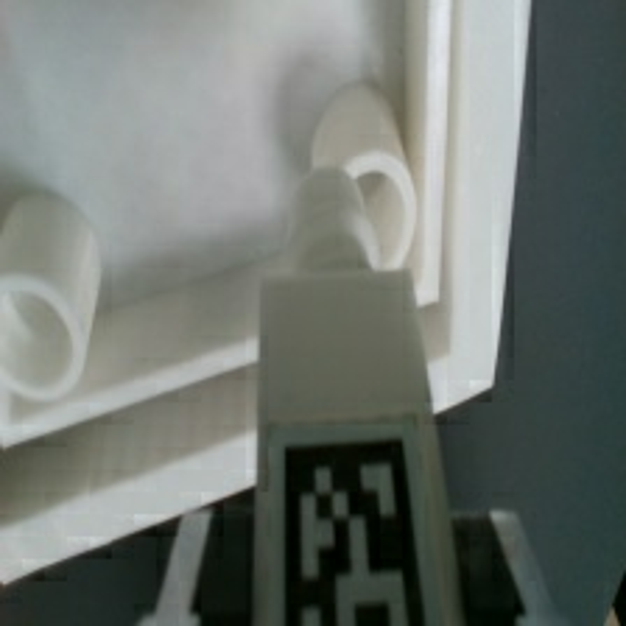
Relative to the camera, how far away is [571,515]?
0.302 m

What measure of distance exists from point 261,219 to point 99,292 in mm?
67

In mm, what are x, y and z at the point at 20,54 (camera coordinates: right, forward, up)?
(-93, 138, 45)

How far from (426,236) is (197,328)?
88 millimetres

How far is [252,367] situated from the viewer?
0.198m

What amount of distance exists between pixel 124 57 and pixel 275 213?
60 millimetres

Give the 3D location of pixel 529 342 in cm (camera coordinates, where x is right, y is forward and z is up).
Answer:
(10.9, 22.7, -1.0)

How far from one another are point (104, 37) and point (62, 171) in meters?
0.034

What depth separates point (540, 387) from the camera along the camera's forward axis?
0.796 feet

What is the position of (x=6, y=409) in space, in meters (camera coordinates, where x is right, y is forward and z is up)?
(-0.113, 0.161, -0.021)

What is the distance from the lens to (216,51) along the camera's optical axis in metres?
0.146

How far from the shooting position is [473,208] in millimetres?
152

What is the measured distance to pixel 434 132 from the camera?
140 mm

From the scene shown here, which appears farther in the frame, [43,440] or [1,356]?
[43,440]

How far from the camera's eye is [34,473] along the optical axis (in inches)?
7.59

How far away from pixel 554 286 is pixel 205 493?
6.79 inches

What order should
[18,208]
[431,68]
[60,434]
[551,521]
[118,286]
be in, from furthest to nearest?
[551,521]
[60,434]
[118,286]
[18,208]
[431,68]

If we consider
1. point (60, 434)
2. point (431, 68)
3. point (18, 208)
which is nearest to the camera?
point (431, 68)

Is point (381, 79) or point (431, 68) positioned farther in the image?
point (381, 79)

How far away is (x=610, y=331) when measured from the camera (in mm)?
232

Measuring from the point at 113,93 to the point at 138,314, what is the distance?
0.051m

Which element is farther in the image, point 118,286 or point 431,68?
point 118,286

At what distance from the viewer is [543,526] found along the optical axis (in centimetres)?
30.2
